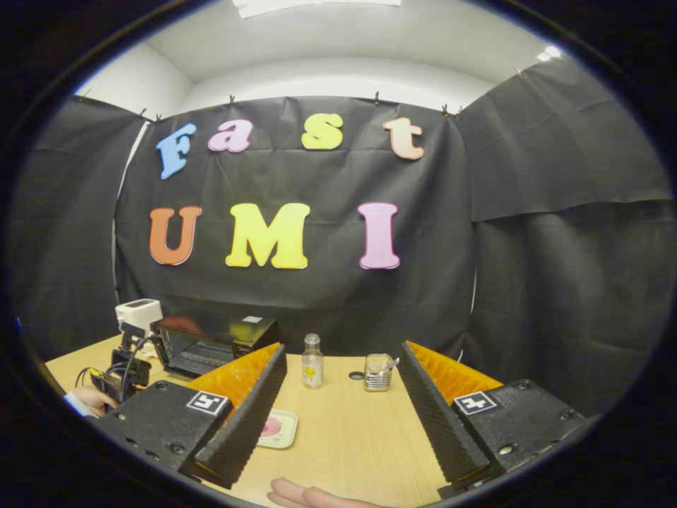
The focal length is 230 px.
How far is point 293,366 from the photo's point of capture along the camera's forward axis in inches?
26.42

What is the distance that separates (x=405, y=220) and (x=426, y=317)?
18.27 inches

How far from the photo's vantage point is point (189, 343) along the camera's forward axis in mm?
536

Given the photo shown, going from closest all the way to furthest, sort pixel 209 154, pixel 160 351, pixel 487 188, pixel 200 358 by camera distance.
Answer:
pixel 160 351, pixel 200 358, pixel 487 188, pixel 209 154

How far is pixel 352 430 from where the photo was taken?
350mm

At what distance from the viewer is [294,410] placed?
1.393ft

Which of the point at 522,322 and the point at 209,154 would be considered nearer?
the point at 522,322

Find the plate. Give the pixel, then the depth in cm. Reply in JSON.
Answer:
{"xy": [283, 427], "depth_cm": 35.2}

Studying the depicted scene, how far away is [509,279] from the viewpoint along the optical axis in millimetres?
637

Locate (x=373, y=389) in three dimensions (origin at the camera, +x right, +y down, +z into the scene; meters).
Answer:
(0.098, 0.431, 0.530)

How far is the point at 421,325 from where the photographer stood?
2.832 feet

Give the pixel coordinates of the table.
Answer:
[347,438]

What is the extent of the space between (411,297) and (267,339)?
587mm

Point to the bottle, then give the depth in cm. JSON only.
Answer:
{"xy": [313, 361], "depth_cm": 53.6}

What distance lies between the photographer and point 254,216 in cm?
88.3

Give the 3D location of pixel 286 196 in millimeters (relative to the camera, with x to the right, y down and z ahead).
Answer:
(-213, -269, 890)

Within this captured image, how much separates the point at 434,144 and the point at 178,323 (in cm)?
125.7

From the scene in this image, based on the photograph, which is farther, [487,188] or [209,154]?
[209,154]

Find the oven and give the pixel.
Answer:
[213, 343]

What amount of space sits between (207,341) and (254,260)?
485 millimetres

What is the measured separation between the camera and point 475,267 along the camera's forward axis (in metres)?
0.831
